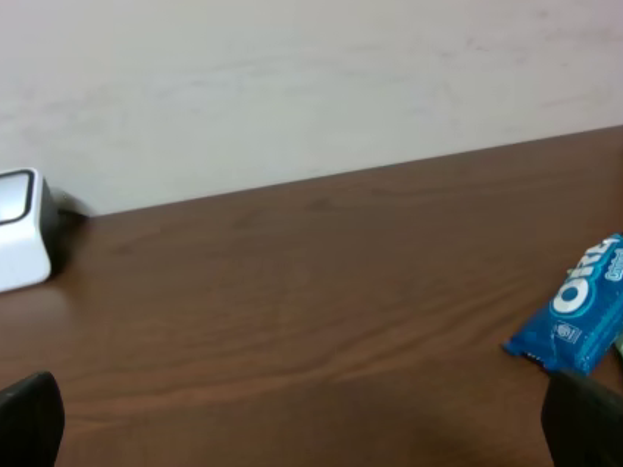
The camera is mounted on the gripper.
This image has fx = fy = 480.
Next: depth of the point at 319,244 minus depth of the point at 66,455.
The camera's distance to the point at 319,244 is greater than its distance to the point at 66,455 by 21.0 cm.
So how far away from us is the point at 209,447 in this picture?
The camera is separated from the point at 209,447 by 30.3 cm.
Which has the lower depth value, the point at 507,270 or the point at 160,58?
Weighing the point at 507,270 against the point at 160,58 for camera distance, the nearer is the point at 507,270.
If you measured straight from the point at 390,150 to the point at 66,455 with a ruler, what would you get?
The vector from the point at 390,150 to the point at 66,455 has a length of 50.8 cm.
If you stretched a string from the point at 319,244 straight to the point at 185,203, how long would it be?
The point at 319,244 and the point at 185,203 sit about 22.5 cm from each other.
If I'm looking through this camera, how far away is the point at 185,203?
Along the camera's viewing axis, the point at 185,203 is 64.4 cm out.
